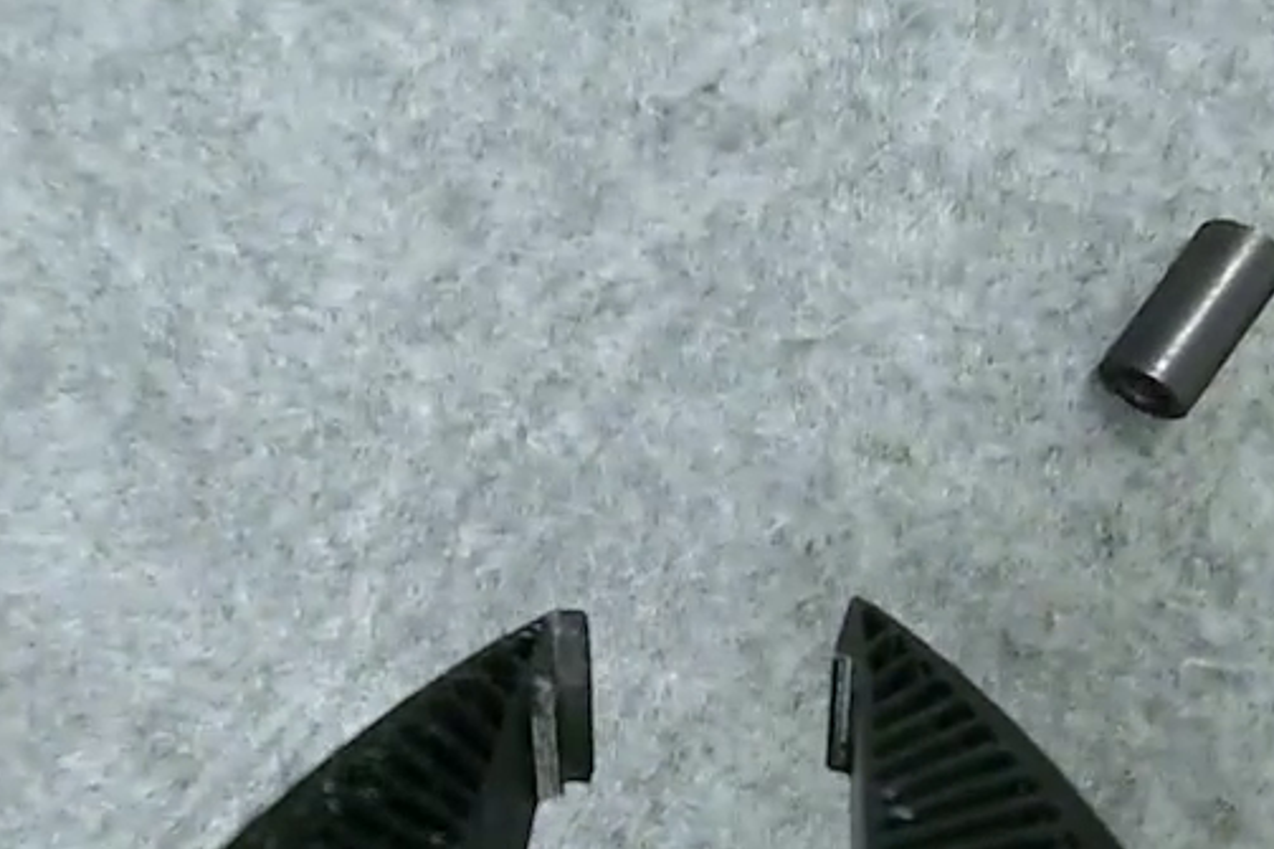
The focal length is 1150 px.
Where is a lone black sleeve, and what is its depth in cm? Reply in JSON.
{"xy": [1191, 315], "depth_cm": 18.8}
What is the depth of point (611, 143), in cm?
18.6
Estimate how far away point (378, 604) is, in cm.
18.4
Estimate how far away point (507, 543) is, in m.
0.186
